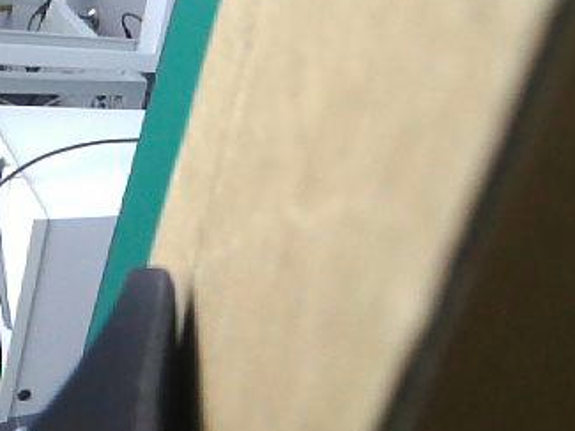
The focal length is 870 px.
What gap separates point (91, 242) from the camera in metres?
1.496

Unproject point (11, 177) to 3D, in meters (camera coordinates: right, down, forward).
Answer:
(-0.484, -0.064, 1.505)

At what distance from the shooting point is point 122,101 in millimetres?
2048

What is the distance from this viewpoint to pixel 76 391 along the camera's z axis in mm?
86

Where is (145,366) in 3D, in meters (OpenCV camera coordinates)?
(-0.014, 0.015, 0.090)

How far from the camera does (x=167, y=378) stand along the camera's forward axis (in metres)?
0.093

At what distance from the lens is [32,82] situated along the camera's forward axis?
1933 millimetres

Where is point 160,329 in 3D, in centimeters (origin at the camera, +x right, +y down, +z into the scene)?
(-1.4, 1.3, 9.9)

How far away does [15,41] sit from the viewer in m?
1.876

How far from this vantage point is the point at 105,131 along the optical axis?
1.737m

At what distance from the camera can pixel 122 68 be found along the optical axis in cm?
199.5

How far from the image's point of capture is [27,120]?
1.670 meters
